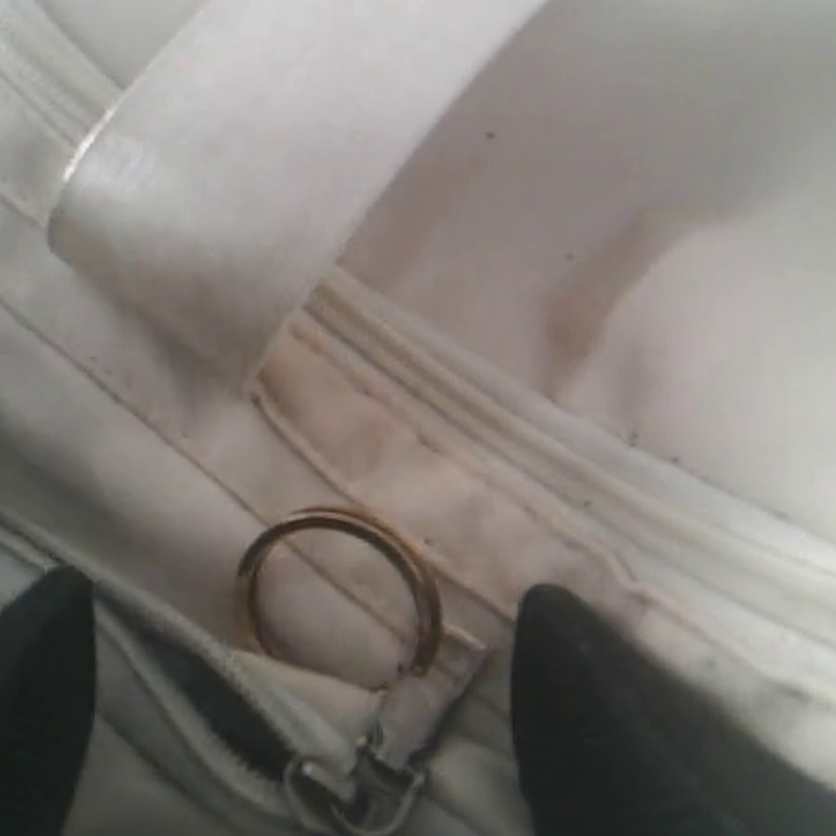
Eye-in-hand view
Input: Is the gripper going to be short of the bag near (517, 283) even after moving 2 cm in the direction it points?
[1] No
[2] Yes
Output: 2
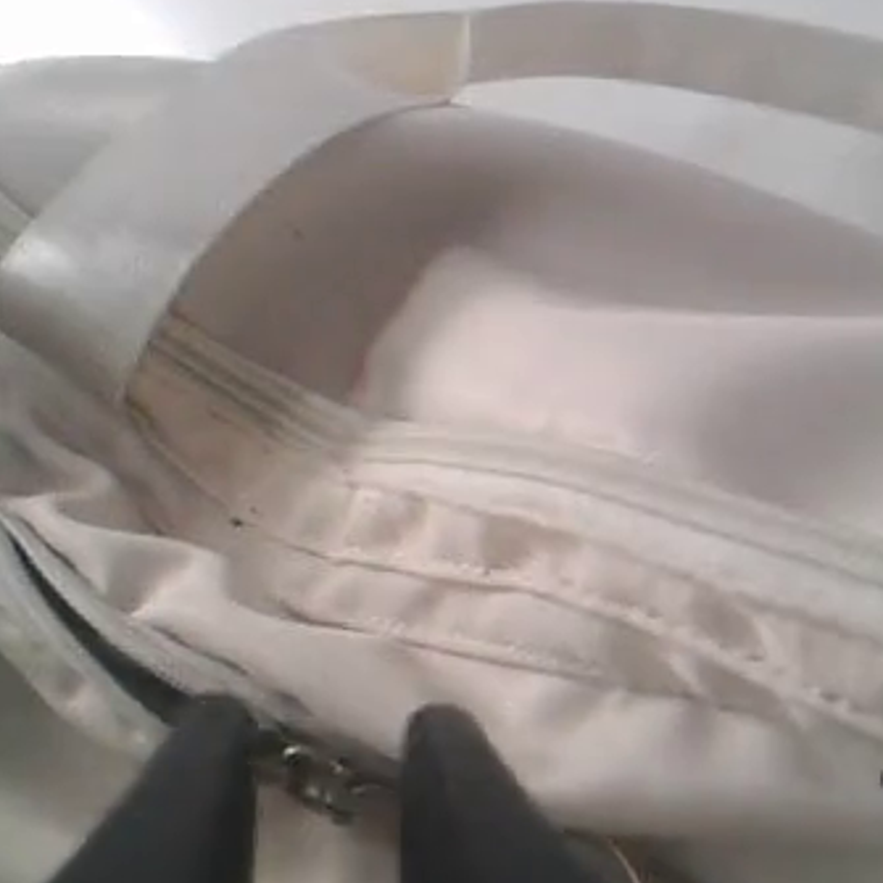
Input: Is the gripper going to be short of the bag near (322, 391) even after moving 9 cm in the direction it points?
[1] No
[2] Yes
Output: 2
